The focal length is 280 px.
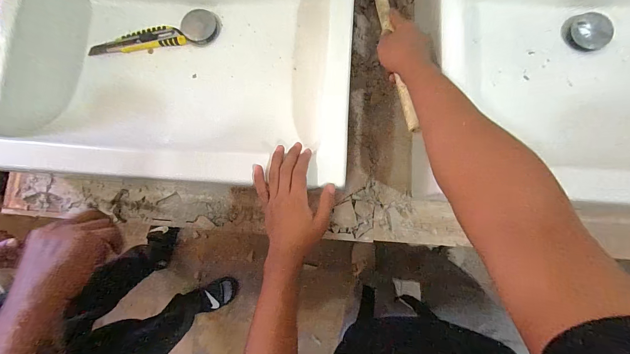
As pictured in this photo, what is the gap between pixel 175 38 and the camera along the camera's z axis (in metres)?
0.54

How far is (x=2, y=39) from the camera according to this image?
0.46 metres

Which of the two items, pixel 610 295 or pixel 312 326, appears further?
pixel 312 326

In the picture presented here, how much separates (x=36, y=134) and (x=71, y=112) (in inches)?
2.51

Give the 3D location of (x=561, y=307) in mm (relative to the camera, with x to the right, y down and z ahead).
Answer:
(151, 80, 173)

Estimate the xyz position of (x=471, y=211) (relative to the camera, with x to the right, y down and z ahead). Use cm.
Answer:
(13.8, 3.0, 24.9)

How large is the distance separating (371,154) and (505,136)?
0.28 meters

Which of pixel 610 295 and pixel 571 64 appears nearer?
pixel 610 295

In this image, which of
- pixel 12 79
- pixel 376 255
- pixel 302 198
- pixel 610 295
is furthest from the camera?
pixel 376 255

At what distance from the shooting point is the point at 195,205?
555 mm

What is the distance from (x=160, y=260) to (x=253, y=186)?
0.35m

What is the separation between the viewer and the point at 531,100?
1.601 ft

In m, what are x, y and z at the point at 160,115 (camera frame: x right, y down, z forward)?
(-0.276, -0.110, 0.500)

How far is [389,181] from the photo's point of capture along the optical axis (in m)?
0.53

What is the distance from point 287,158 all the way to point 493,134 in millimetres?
236

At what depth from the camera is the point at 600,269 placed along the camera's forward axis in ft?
0.58

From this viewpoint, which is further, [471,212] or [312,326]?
[312,326]

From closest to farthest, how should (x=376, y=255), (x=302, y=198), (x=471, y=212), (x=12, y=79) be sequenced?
(x=471, y=212) → (x=302, y=198) → (x=12, y=79) → (x=376, y=255)

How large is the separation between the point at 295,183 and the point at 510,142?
0.23 metres

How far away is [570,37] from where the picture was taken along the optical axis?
0.49 m

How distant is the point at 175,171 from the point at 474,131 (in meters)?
0.37

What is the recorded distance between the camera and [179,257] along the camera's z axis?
637 mm

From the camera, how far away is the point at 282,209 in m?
0.36
